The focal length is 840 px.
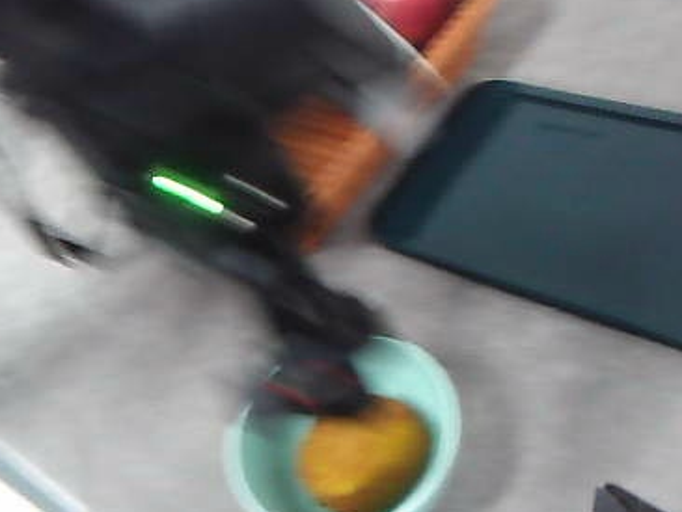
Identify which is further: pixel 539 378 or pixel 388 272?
pixel 388 272

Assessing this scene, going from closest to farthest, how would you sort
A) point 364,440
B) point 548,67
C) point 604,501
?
point 604,501
point 364,440
point 548,67

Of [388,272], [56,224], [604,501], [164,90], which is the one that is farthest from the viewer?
[56,224]

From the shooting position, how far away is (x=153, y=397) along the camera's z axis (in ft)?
1.783

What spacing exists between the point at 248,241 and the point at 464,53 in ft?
1.071

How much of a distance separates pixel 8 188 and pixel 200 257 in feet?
1.412

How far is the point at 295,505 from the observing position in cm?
44.2

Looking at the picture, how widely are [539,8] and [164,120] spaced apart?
1.478 feet

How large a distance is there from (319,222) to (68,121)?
25.6 centimetres

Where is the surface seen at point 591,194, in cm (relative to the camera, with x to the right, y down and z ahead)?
(15.7, -3.8, 54.8)

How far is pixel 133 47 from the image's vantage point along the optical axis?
28.4 cm

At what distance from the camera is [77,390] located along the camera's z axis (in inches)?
22.27

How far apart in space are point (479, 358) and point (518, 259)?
72 mm

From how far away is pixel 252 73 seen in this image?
28.9 cm

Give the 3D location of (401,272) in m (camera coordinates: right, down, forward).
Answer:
(0.040, 0.011, 0.554)

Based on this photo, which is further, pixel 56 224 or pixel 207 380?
pixel 56 224

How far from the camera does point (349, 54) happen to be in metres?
0.290

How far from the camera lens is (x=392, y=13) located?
61.8 centimetres

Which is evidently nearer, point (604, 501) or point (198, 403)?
point (604, 501)

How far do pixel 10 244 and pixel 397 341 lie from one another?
387 mm

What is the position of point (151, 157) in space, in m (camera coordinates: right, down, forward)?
(-0.075, -0.039, 0.330)

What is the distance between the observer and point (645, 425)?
44.7cm

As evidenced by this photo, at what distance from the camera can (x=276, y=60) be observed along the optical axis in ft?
0.939
